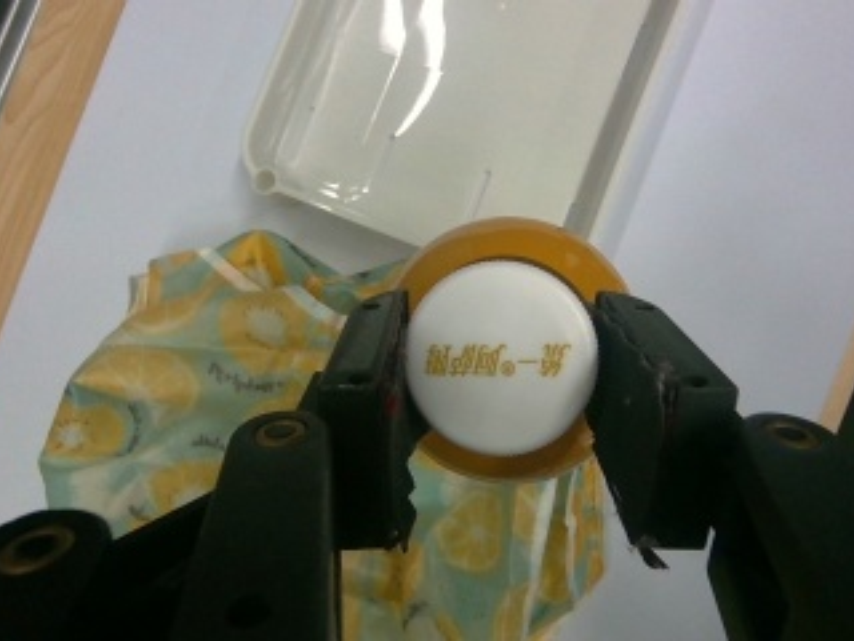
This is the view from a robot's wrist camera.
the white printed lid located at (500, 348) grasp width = 3.1 cm
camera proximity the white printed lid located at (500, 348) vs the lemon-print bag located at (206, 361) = The white printed lid
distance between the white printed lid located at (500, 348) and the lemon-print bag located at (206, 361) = 21.5 cm
